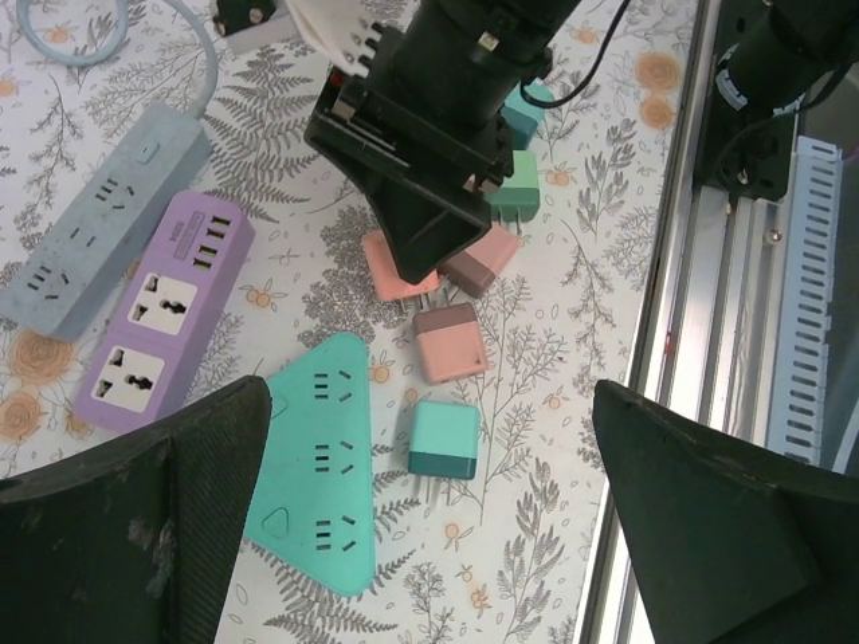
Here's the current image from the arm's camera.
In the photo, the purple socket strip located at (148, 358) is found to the left of the gripper.
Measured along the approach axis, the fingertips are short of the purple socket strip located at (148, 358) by 0.10 meters.
